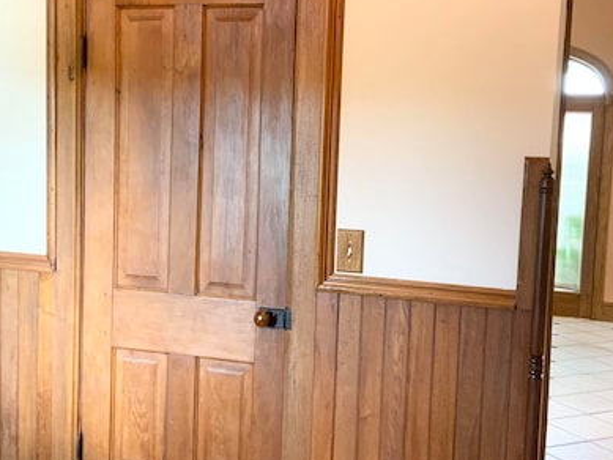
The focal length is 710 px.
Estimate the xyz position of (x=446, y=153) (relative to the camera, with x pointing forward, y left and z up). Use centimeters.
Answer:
(212, -42, 23)

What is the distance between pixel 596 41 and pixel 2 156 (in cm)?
569

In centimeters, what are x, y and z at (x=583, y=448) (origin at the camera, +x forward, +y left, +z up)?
(361, -143, -112)

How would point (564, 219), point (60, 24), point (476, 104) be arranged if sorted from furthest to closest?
point (564, 219), point (60, 24), point (476, 104)

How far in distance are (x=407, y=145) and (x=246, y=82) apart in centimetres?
57

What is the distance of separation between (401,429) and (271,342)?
1.63ft

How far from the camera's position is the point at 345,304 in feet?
7.35

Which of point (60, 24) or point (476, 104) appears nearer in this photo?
point (476, 104)

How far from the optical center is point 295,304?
2.29 metres

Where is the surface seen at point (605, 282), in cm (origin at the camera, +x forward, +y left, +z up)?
(667, -285, -50)

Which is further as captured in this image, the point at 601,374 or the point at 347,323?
the point at 601,374

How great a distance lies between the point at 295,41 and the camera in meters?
2.23

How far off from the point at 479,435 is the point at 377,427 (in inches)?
12.5

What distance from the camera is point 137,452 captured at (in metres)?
2.53

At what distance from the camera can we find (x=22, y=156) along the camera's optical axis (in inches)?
101

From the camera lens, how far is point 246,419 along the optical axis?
94.2 inches

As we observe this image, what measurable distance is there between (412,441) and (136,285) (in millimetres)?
1072

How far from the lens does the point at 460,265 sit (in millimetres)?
2137

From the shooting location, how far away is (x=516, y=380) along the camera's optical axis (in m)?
2.09

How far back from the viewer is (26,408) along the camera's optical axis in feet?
8.64

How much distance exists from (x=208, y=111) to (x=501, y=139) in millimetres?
955

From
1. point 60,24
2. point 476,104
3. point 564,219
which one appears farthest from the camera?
point 564,219
